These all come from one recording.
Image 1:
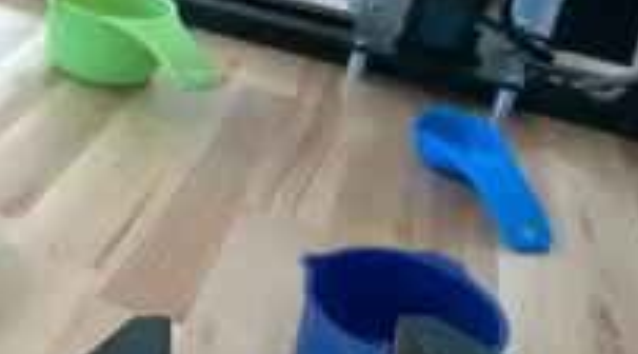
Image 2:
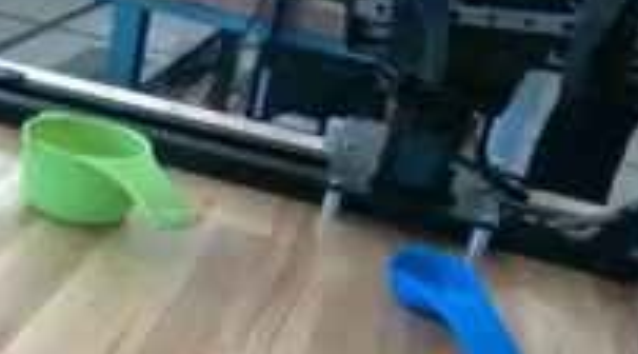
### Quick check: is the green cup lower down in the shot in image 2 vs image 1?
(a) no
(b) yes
b

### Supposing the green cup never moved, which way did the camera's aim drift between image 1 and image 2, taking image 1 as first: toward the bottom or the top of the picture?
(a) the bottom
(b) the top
b

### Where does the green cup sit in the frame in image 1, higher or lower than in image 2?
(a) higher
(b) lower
a

